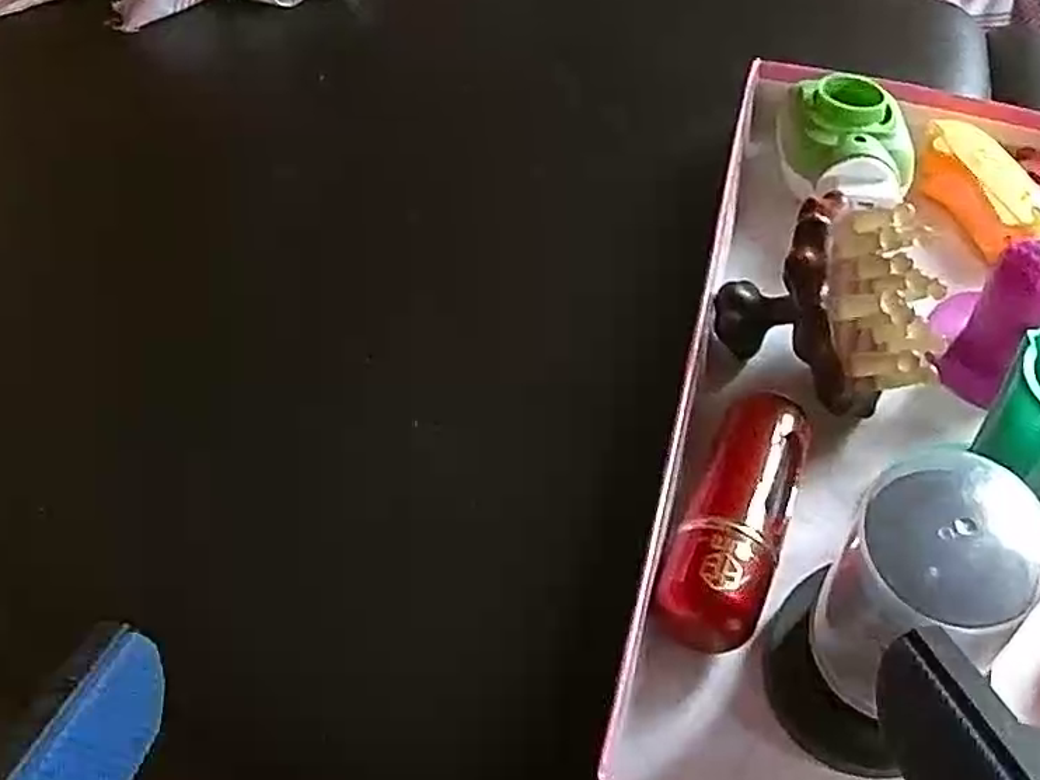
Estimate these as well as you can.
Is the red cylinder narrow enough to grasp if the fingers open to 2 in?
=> yes
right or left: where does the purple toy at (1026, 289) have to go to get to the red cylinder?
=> left
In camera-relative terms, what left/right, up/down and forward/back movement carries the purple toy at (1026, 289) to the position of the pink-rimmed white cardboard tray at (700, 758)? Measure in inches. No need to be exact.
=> left: 4 / down: 4 / back: 2
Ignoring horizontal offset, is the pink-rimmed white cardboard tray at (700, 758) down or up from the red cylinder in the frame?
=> down
